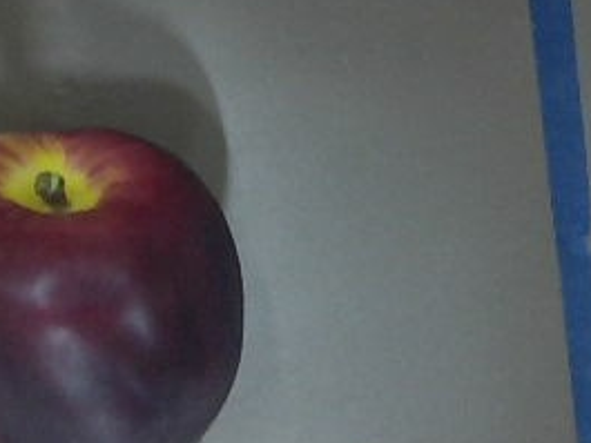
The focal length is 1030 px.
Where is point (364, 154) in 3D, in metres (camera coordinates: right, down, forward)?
(0.017, -0.017, 0.263)

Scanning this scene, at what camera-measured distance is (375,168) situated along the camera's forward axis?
0.265m

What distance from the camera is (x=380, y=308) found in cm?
28.5

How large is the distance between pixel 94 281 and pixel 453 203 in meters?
0.111

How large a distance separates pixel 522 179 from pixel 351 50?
0.190ft

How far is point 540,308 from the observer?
0.293 m

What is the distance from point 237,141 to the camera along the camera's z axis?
25.5 cm

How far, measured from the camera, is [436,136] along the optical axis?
0.865 feet

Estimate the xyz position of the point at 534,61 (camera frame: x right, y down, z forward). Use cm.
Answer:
(5.7, -3.9, 25.8)

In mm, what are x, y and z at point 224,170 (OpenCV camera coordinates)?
(-18, -13, 258)

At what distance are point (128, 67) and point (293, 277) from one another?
2.85 inches

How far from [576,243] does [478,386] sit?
49 millimetres

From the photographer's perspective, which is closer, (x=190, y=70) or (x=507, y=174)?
(x=190, y=70)

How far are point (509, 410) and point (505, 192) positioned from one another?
6.9 cm

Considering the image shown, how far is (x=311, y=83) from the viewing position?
0.825 ft

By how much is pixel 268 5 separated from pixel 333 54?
2.0cm

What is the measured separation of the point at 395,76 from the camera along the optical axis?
0.835 ft

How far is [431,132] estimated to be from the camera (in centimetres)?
26.3

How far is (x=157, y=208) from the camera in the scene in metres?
0.207
